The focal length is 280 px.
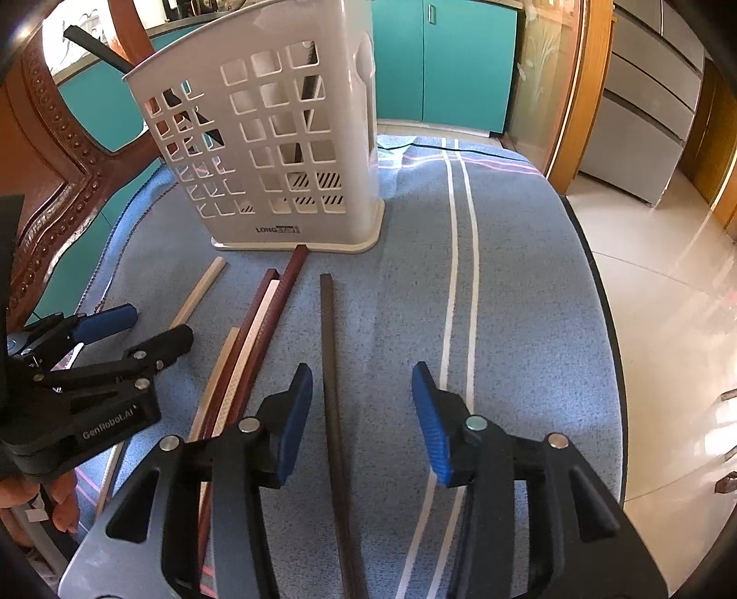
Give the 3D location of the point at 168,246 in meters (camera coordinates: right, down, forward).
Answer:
(-0.171, -0.045, 0.201)

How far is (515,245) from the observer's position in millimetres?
161

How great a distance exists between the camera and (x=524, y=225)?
0.170m

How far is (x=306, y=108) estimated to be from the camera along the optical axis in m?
0.105

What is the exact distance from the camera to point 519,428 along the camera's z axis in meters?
0.105

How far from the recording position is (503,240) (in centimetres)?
16.5

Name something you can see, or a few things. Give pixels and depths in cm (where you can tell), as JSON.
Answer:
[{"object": "dark chopstick", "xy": [330, 369], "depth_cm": 13.4}, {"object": "tiled floor", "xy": [668, 286]}]

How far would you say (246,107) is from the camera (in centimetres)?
10.5

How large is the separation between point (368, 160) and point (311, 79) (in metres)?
0.057

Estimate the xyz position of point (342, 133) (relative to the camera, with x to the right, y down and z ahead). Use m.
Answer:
(-0.010, -0.076, 0.115)

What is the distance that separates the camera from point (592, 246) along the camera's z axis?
29.16 inches

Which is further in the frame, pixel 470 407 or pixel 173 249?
pixel 173 249

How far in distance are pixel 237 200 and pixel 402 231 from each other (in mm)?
108

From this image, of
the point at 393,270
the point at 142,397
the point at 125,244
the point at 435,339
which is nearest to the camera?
the point at 142,397

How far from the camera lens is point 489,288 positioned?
148 millimetres

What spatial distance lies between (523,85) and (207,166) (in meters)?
1.253

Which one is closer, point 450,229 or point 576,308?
point 576,308

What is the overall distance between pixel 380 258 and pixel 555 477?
14.6 cm
